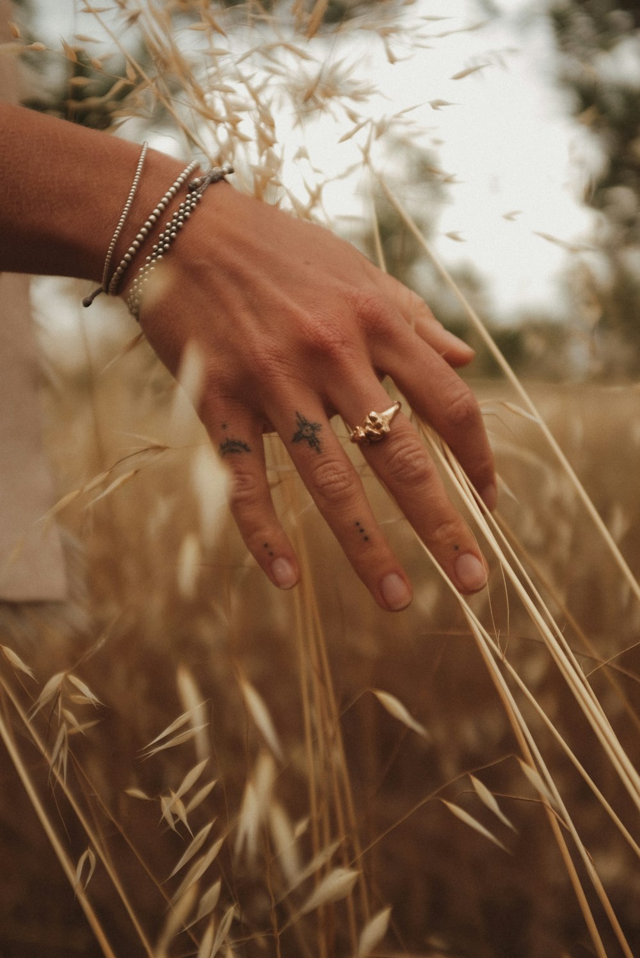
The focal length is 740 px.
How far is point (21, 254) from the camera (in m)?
0.29
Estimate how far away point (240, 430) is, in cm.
26.9
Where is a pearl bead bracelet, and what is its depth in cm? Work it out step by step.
Location: (171, 234)
Endpoints: (127, 304), (215, 167)
Span in the image = √((215 - 127)² + (304 - 167)²) = 163 px
True span ≈ 6.0 cm
Distance = focal length × true span / span in the image = 740 × 6.0 / 163 = 27.2 cm
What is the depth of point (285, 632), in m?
0.39
